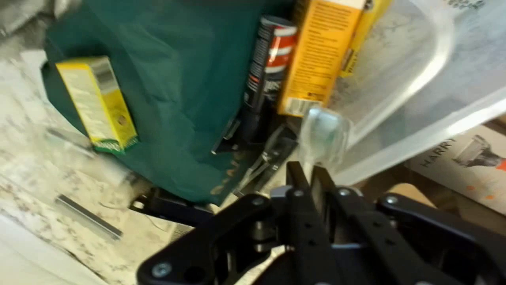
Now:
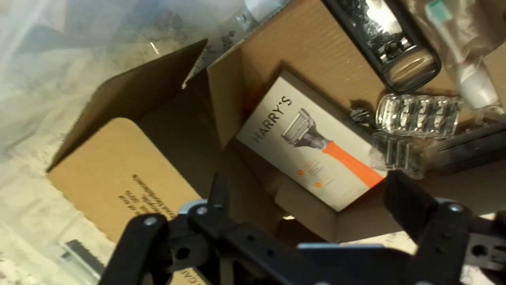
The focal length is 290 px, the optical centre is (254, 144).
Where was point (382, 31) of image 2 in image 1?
out of view
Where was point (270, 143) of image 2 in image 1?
[439, 166]
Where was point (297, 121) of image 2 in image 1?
[470, 145]
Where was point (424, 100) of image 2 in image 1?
out of view
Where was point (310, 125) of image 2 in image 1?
[484, 148]
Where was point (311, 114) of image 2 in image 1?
[486, 139]
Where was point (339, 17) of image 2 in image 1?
out of view
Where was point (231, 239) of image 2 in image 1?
on the gripper
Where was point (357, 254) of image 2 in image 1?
on the gripper
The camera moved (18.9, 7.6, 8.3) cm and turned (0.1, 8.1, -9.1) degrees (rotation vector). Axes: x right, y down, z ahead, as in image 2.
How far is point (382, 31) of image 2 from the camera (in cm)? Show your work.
In image 1: out of view, so can't triangulate
Depth ≈ 31.5 cm
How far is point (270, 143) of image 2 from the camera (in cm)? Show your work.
In image 1: (439, 166)
Lens distortion: small
Without the rotation = (439, 166) rotated by (-0.1, -8.1, 9.1) degrees = (381, 189)
Disparity in x = 381 − 270 = 111 px
Pixels from centre = 381 − 254 = 127 px
Depth = (focal length × move right − pixels from centre × move ahead) / disparity = (290 × 18.9 − 127 × 8.3) / 111 = (5481 − 1054.1) / 111 = 4426.9 / 111 = 39.9 cm
